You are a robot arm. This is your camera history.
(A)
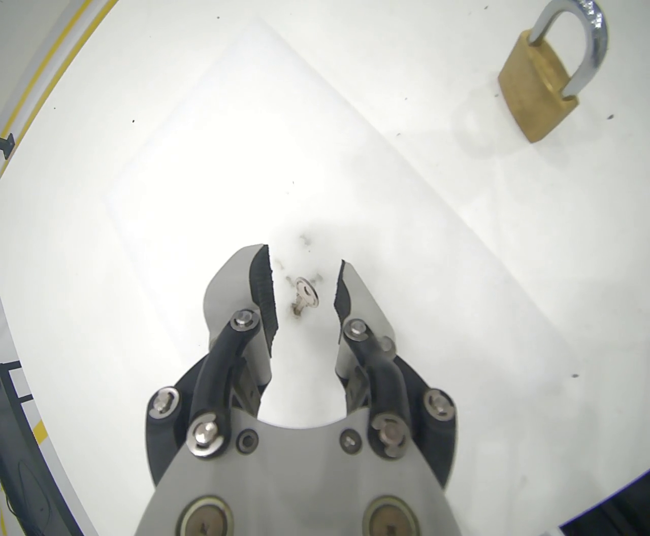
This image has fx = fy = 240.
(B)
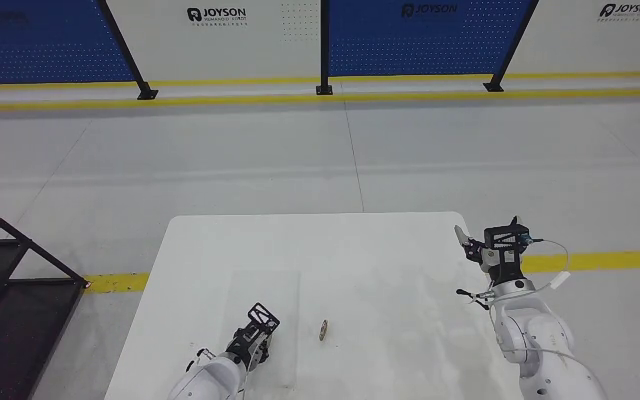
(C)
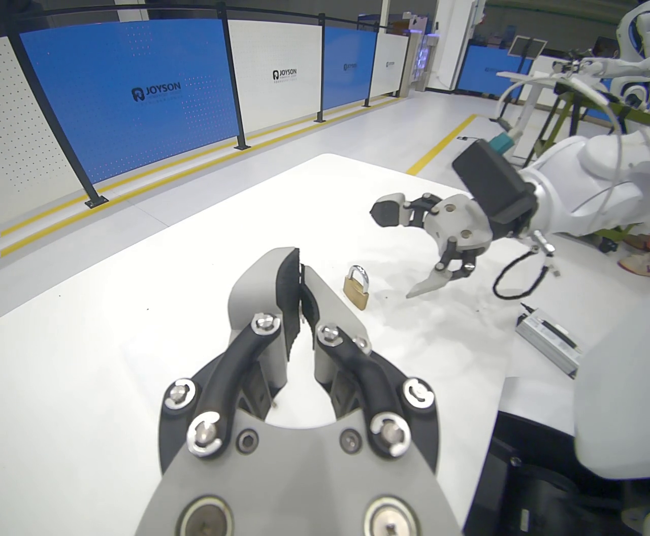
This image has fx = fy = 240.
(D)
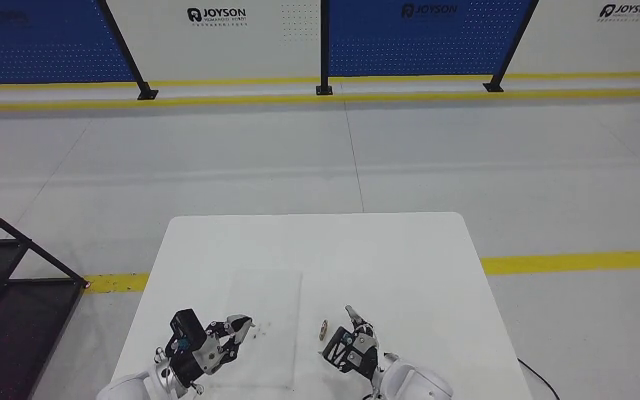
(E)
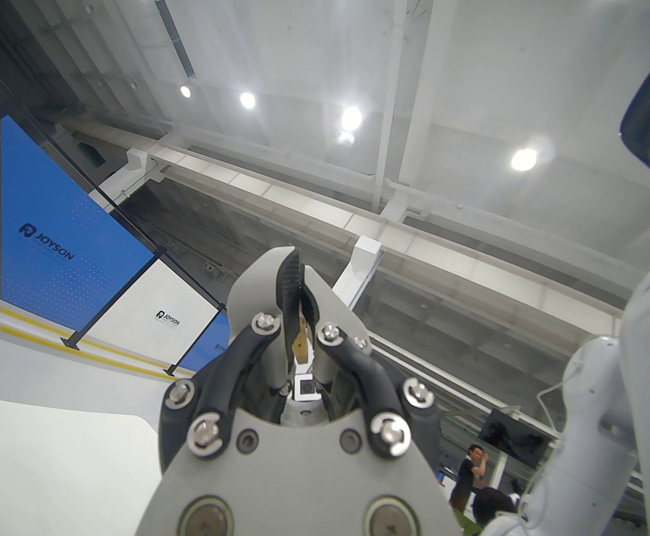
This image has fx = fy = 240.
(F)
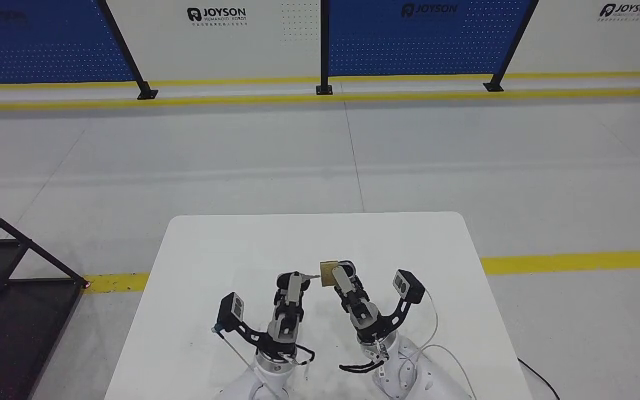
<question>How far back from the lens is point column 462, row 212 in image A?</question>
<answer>135 mm</answer>
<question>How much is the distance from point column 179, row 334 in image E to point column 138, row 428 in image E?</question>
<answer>2837 mm</answer>
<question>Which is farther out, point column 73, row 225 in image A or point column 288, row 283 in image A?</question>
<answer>Point column 73, row 225 in image A</answer>
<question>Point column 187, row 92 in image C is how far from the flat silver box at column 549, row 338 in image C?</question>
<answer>2755 mm</answer>
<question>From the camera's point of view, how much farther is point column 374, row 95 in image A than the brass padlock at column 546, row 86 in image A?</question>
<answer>51 mm</answer>
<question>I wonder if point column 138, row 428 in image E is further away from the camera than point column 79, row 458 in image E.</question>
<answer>Yep</answer>
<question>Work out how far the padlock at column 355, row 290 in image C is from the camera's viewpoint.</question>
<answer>339 mm</answer>
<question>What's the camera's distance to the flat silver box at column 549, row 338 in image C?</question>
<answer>876 mm</answer>
